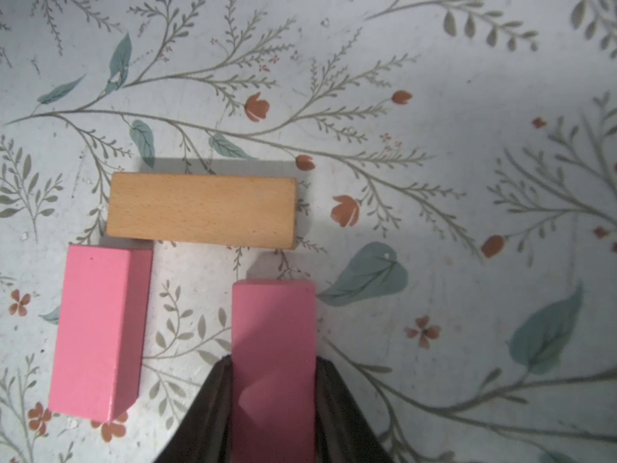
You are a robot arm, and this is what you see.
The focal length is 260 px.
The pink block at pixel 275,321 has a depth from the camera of three inches.
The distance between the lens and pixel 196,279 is four inches.
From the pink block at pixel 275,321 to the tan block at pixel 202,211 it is two inches.
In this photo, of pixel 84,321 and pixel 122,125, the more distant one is pixel 122,125.
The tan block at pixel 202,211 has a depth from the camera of four inches.
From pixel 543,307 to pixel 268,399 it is four inches.
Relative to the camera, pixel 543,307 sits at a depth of four inches.
